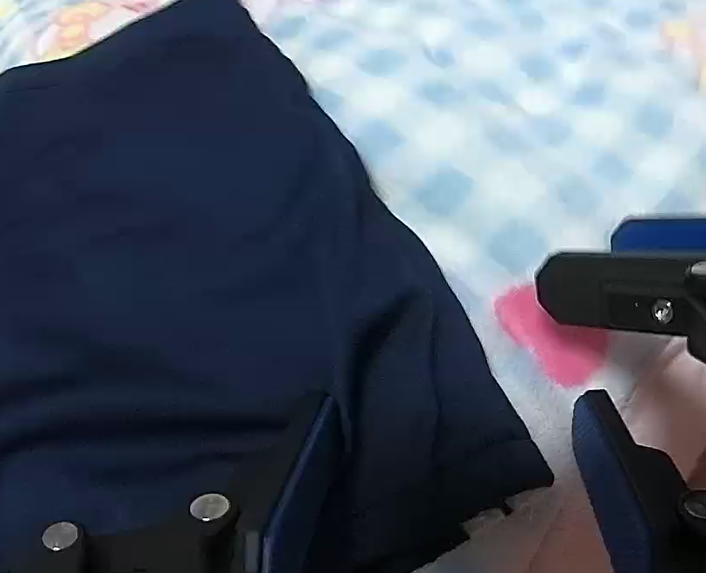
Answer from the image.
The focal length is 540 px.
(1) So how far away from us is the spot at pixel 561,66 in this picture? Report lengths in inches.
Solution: 7.8 in.
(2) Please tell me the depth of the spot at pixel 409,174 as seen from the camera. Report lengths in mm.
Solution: Approximately 164 mm.
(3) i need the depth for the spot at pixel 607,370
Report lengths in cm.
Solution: The spot at pixel 607,370 sits about 14.0 cm away.
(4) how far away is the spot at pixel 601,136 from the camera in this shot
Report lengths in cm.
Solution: That's 17.5 cm.
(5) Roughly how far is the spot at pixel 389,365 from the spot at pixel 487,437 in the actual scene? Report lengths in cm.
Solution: Estimated: 2.9 cm.
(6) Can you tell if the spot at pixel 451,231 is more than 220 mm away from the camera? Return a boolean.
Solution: False
